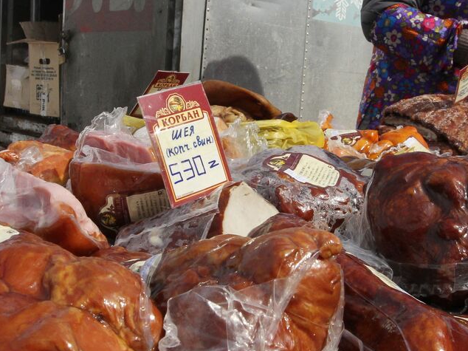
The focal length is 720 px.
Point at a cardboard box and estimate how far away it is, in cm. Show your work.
Pixel: (45, 78)
Edge pixels: (43, 41), (46, 117)
Size in pixels = sqrt((46 - 43)^2 + (117 - 41)^2) = 76 px
Physical size ≈ 50.5 cm
Depth = focal length * physical size / size in pixels = 720 * 50.5 / 76 = 478.4 cm
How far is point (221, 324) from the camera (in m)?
1.24
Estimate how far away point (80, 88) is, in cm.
441.6
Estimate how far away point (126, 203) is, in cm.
178.3
